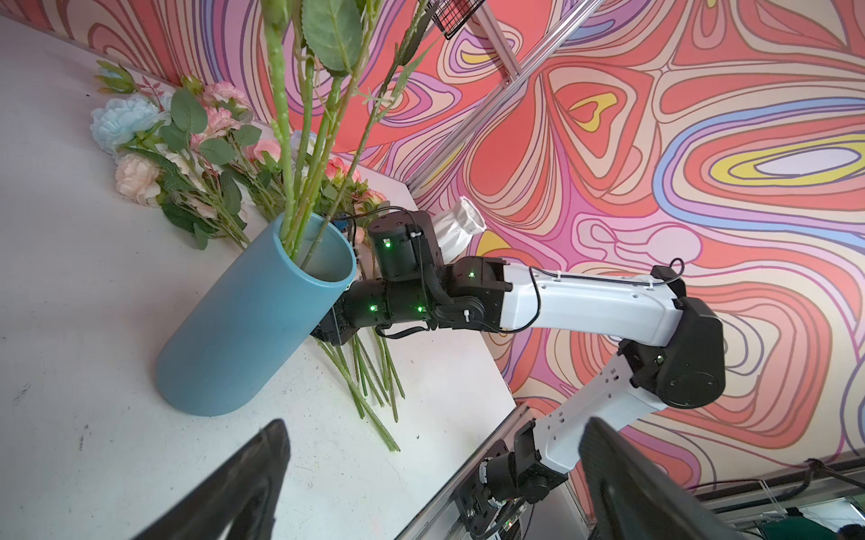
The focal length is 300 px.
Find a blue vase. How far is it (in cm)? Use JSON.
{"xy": [266, 304], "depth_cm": 21.9}
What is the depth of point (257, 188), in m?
0.487
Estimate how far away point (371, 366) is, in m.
0.482
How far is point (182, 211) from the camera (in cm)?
38.4
